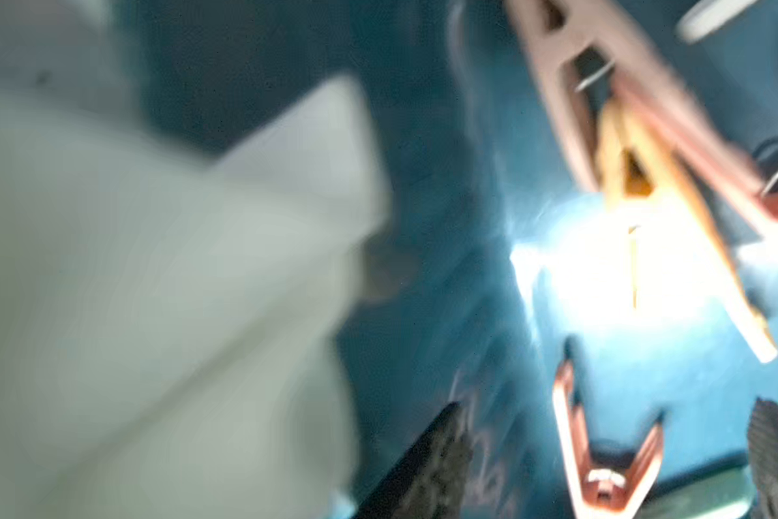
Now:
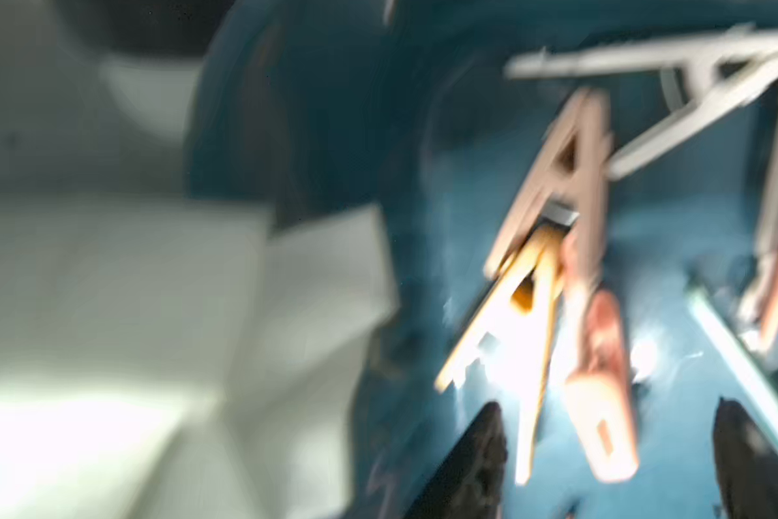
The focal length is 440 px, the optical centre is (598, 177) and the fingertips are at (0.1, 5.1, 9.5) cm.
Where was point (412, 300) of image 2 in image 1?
[465, 214]
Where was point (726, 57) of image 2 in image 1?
out of view
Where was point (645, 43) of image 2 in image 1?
out of view
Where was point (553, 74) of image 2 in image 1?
out of view
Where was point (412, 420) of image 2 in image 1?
[485, 336]
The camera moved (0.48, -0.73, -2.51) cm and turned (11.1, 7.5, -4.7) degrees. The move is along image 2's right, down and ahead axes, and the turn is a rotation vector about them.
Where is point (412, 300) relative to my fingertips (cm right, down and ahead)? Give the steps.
Same point in image 1: (465, 214)
Lens distortion: small
Corrected for the turn = (465, 214) rotated by (-11.1, -7.5, 4.7) degrees = (387, 292)
Disparity in x = 387 - 412 = -25 px
Pixels from centre = 387 - 598 = -211 px
Depth = (focal length × move right - pixels from centre × move ahead) / disparity = (440 × 0.48 - (-211) × (-2.51)) / (-25) = (211.2 - 529.61) / (-25) = -318.41 / (-25) = 12.7 cm
Right of the camera ≈ -5.4 cm
Down from the camera ≈ 3.3 cm
From the fingertips = (right, down, depth) - fingertips = (-5.4, 3.3, 12.7) - (0.1, 5.1, 9.5) = (-5.5, -1.8, 3.2) cm
Would the fingertips close on that exact spot? no
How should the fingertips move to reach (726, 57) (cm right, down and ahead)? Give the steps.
Same point in image 1: out of view, so can't triangulate
Depth ≈ 11.8 cm
Right of the camera ≈ 3.4 cm
Down from the camera ≈ -3.0 cm
From the fingertips = (right, down, depth) - fingertips = (3.4, -3.0, 11.8) - (0.1, 5.1, 9.5) = (3.3, -8.1, 2.3) cm
Would the fingertips close on that exact spot? no
